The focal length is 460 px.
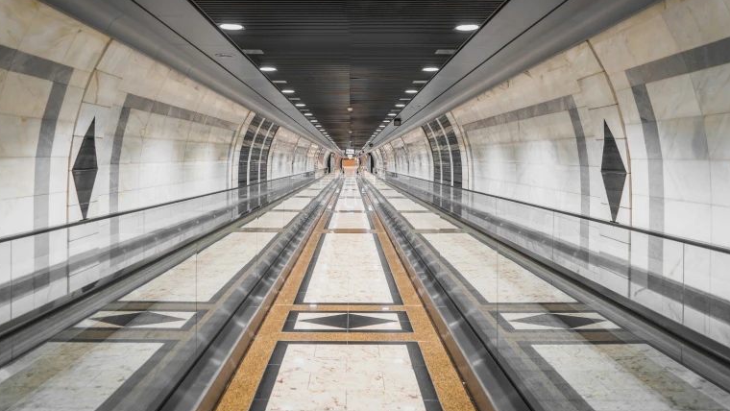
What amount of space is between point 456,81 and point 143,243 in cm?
703

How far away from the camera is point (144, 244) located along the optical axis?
7.10 meters

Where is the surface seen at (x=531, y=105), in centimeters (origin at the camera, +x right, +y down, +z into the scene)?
(382, -231, 1064)

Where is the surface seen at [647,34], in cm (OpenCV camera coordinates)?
(356, -216, 587)

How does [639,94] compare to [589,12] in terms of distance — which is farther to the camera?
[639,94]

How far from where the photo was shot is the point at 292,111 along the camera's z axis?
15.6m

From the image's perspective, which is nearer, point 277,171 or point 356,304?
point 356,304

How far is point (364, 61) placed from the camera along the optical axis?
8.27 meters

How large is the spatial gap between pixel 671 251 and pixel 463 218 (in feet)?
24.8

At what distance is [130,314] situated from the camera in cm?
328

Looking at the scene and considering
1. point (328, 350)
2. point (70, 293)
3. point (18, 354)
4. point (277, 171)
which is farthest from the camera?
point (277, 171)

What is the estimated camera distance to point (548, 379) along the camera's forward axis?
314 centimetres

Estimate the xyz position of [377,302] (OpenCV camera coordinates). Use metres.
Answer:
(0.17, 1.34, 6.36)

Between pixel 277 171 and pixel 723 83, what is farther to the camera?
pixel 277 171

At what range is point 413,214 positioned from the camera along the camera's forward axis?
14105 mm

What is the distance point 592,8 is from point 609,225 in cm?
247

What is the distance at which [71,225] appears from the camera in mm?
4960

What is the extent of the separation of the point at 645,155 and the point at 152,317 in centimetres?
689

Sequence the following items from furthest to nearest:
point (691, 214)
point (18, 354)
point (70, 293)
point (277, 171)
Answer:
point (277, 171) > point (691, 214) > point (70, 293) > point (18, 354)

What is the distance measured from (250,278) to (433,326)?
102 inches

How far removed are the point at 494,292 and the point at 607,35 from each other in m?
4.32

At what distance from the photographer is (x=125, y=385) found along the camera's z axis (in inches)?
111

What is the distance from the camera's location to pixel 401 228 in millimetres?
11757
